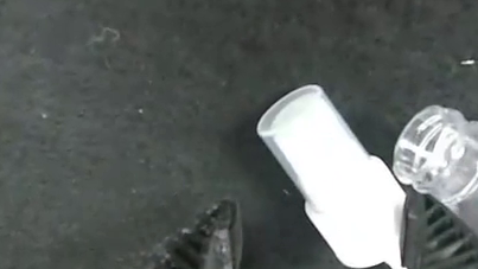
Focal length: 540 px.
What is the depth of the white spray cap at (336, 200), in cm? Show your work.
True span ~ 2.3 cm
Endpoints: (309, 219), (386, 167)
Span in pixels = sqrt((386 - 309)**2 + (219 - 167)**2) = 93 px
Depth = focal length * true span / span in pixels = 540 * 2.3 / 93 = 13.4 cm
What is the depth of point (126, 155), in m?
0.128
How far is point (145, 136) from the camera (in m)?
0.128
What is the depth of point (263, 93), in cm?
12.8
